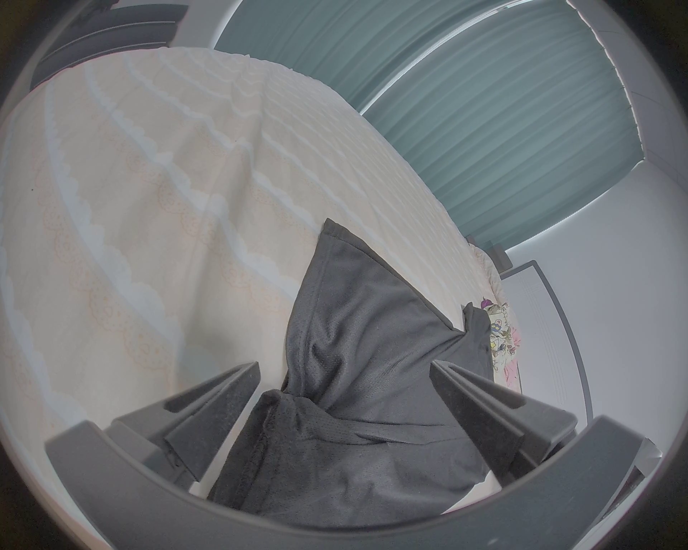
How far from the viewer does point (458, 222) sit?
4.997ft

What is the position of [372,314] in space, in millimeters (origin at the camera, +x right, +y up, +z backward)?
(28, -39, -179)

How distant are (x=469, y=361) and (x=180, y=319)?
42.5 cm

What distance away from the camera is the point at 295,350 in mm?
117

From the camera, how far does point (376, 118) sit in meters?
1.11

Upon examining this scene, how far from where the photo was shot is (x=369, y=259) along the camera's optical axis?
0.724 feet

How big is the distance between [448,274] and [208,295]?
20.01 inches

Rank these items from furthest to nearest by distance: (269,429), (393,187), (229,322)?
(393,187)
(229,322)
(269,429)

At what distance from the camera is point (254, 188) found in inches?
6.07

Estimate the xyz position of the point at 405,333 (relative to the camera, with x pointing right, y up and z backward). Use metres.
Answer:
(0.070, -0.067, -0.202)

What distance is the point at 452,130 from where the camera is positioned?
3.366ft

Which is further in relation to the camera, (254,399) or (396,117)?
(396,117)

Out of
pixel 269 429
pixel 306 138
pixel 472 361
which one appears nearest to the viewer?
pixel 269 429

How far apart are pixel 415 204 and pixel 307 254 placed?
52.0 centimetres

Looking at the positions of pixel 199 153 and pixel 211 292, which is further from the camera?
pixel 199 153

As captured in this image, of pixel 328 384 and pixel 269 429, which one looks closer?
pixel 269 429

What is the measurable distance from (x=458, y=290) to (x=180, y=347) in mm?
563

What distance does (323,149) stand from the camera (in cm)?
29.4

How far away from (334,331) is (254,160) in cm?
18.9

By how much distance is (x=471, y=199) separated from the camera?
1.34 meters

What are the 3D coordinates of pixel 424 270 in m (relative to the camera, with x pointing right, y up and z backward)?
(0.157, 0.008, -0.345)

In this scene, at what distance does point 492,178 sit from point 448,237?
1086 millimetres

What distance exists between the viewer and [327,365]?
4.88 inches
